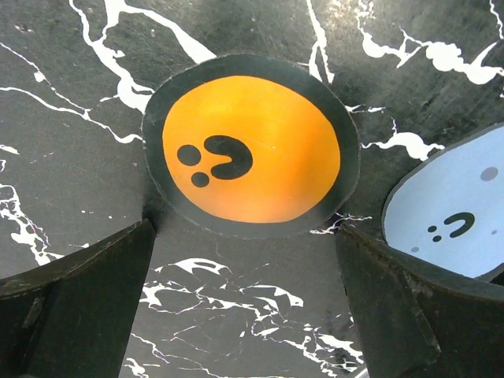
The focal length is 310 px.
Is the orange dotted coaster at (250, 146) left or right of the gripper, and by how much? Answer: Right 0.4 centimetres
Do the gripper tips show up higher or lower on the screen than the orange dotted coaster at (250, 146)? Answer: Lower
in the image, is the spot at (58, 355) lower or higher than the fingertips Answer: Lower
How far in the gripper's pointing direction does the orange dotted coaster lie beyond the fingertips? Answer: 1.4 centimetres
